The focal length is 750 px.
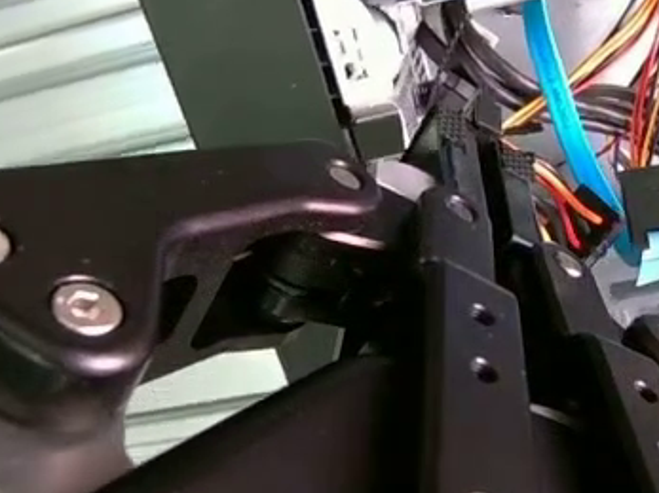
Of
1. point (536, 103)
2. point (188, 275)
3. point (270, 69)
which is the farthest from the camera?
point (536, 103)

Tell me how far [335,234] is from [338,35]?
7.9 cm

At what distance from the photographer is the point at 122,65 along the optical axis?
1.215 feet

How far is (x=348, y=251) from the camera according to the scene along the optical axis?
108 mm

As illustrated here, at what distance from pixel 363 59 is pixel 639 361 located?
0.101 metres

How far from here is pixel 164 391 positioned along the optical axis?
0.452 meters

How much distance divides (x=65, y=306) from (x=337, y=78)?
116mm

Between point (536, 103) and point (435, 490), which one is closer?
point (435, 490)

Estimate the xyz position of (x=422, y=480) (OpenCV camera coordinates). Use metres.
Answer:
(0.009, 0.021, 0.068)

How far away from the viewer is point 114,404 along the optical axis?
7.2cm

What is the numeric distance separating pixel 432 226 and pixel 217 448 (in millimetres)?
54

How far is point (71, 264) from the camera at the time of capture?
7.7 centimetres

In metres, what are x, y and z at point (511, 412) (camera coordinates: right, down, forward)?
(0.020, 0.018, 0.080)

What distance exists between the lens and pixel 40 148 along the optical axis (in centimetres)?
39.8

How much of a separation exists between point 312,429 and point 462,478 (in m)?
0.017

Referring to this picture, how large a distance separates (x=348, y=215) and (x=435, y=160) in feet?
0.150

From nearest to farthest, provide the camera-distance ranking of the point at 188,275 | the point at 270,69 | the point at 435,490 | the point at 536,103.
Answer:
the point at 435,490 < the point at 188,275 < the point at 270,69 < the point at 536,103

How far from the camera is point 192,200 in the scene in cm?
9.3

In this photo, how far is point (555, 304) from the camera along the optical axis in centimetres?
11.3

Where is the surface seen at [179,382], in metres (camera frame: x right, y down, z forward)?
(-0.085, 0.078, 0.447)

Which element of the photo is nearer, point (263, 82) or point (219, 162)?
point (219, 162)

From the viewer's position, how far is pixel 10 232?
0.078 m
